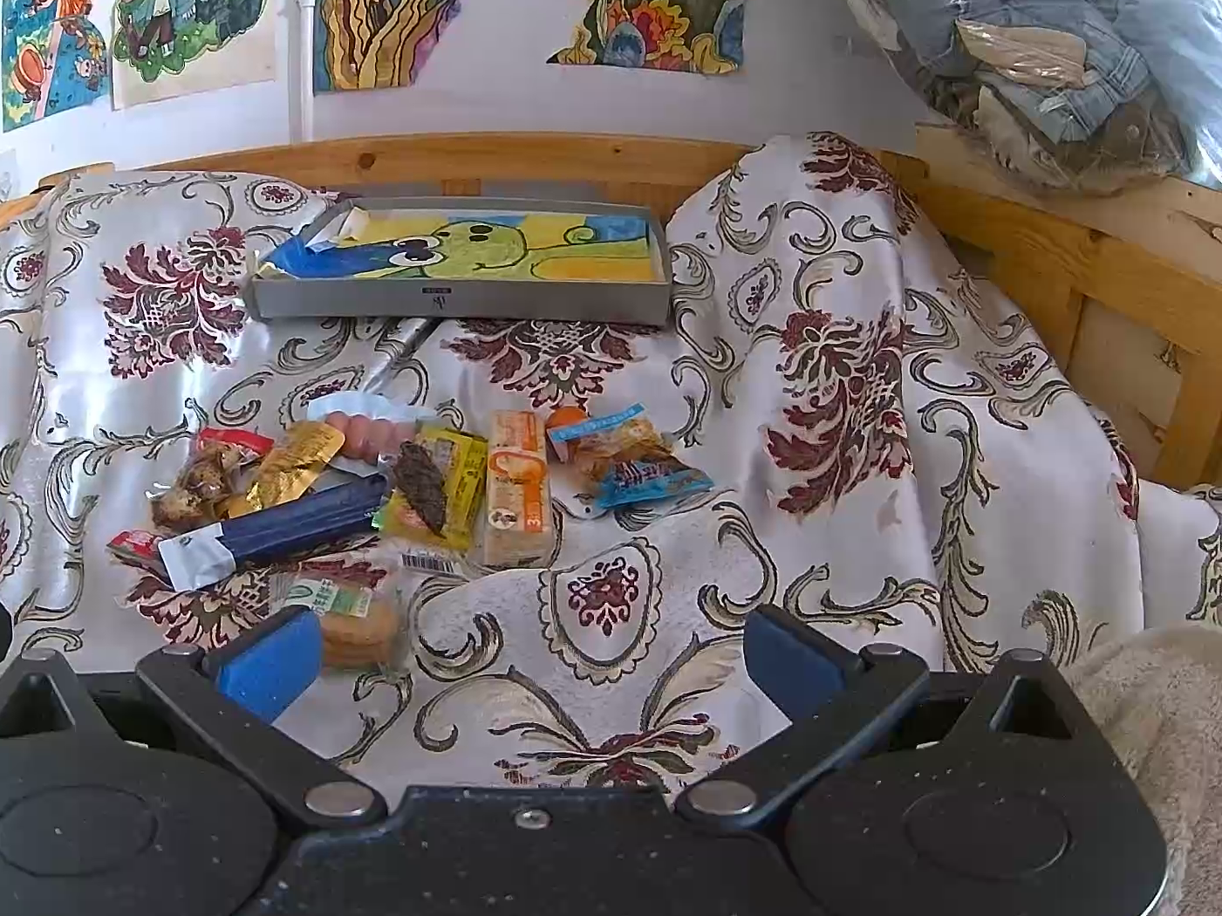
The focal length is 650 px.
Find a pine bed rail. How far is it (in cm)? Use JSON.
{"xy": [525, 154], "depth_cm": 68.2}
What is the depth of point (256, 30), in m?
0.652
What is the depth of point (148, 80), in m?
0.670
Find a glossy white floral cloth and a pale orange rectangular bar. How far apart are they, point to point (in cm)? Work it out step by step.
Glossy white floral cloth: at (830, 394), depth ~ 38.2 cm
Pale orange rectangular bar: at (519, 490), depth ~ 35.6 cm
Gap across the image ~ 20.4 cm
Depth gap = 38.2 - 35.6 = 2.6 cm
Distance = sqrt(gap across the image**2 + depth gap**2) = sqrt(20.4**2 + 2.6**2) = 20.6 cm
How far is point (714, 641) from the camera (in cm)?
27.9
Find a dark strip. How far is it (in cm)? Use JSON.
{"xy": [422, 478], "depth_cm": 38.1}
